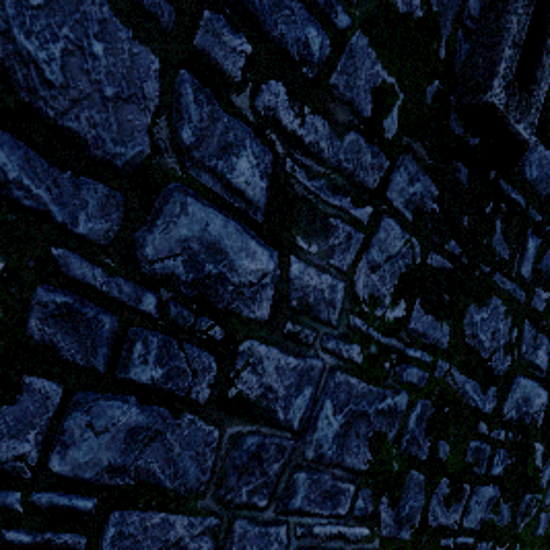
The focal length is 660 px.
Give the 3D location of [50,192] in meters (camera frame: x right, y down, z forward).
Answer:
(-0.81, -0.28, 2.38)

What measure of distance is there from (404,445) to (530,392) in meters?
1.74

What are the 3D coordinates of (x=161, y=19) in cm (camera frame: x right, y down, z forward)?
(-44, -95, 266)

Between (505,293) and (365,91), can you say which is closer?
(365,91)

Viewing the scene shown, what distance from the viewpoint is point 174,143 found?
108 inches

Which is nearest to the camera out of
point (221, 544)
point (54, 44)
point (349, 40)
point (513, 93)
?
point (54, 44)

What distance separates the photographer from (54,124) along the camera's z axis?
2375mm

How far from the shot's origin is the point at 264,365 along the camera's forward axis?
10.5 ft

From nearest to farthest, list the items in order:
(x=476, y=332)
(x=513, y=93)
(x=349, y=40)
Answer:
1. (x=349, y=40)
2. (x=513, y=93)
3. (x=476, y=332)

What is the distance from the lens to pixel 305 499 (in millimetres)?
3528

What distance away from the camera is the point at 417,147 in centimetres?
393

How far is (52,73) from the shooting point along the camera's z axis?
236cm

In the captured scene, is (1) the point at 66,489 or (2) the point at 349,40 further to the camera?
(2) the point at 349,40

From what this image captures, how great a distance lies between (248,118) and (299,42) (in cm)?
47

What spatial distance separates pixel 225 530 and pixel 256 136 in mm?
1874

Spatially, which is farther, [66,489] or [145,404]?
[145,404]

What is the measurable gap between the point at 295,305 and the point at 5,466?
1.59 m

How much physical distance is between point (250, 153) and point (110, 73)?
75 centimetres

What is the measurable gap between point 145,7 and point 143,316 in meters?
1.17

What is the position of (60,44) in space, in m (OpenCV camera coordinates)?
(-0.75, -0.78, 2.38)

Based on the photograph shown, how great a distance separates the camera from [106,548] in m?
2.63

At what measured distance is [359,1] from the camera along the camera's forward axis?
3467 millimetres

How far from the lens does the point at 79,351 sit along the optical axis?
2492 millimetres
